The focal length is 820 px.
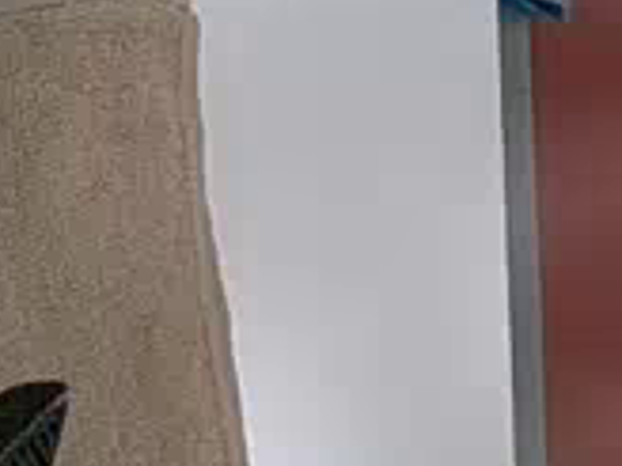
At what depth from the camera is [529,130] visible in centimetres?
211.2

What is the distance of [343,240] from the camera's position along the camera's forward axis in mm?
361

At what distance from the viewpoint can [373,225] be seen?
374mm

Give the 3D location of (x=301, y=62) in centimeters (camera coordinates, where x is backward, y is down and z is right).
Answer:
(-33.3, -7.0, -0.3)

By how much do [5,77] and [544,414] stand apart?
2.247m

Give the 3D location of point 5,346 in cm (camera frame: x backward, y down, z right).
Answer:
(-24.6, 3.2, -8.6)

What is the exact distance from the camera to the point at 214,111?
304mm

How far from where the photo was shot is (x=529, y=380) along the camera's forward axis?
2.206 meters

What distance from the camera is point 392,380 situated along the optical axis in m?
0.394

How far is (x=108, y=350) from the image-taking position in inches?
10.65

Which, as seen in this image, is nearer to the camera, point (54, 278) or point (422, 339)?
point (54, 278)

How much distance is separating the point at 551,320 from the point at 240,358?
6.882 feet

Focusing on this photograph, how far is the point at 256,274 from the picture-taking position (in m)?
0.327

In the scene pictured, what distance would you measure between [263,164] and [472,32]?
15.7 centimetres

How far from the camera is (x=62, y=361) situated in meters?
0.260

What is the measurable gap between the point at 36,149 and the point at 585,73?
2321 mm

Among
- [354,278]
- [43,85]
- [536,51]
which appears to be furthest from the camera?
[536,51]

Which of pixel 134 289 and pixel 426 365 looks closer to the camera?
pixel 134 289

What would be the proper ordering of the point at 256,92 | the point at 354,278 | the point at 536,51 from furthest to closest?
the point at 536,51 → the point at 354,278 → the point at 256,92

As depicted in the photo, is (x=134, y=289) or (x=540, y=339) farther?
(x=540, y=339)

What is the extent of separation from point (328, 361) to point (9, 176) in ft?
0.546

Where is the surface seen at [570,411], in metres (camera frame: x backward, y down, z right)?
(-2.416, 0.529, 0.773)

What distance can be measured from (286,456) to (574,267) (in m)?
2.184
